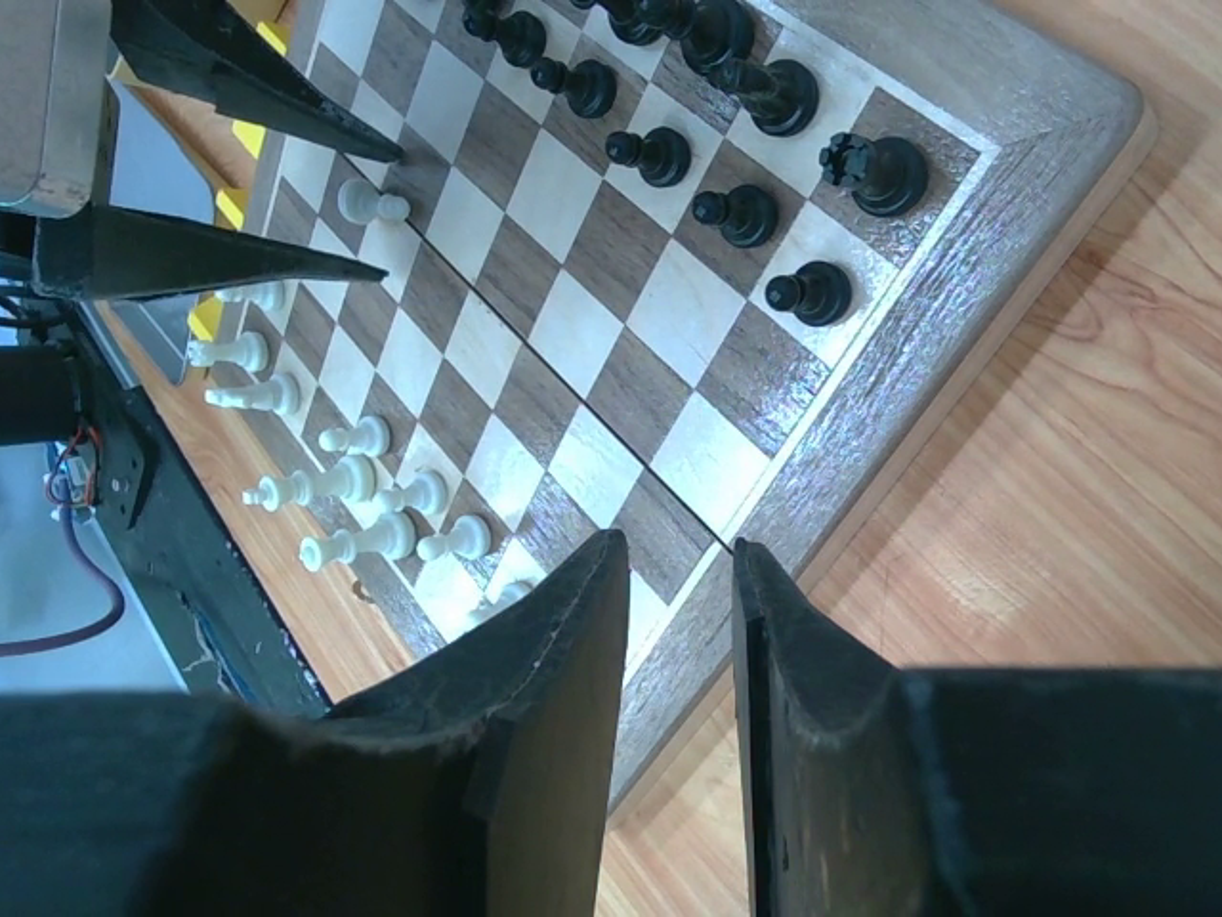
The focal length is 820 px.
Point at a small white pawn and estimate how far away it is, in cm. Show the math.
Pixel: (365, 205)
Endpoints: (338, 191), (401, 221)
Apparent size = √((401 − 338)² + (221 − 191)²) = 70 px
Real size ≈ 2.6 cm
Distance from the camera = focal length × real size ÷ apparent size = 820 × 2.6 ÷ 70 = 30.5 cm
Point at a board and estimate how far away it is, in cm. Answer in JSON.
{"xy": [573, 362], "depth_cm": 25.4}
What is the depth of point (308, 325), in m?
0.337
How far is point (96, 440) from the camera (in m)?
0.520
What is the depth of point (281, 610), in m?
0.433
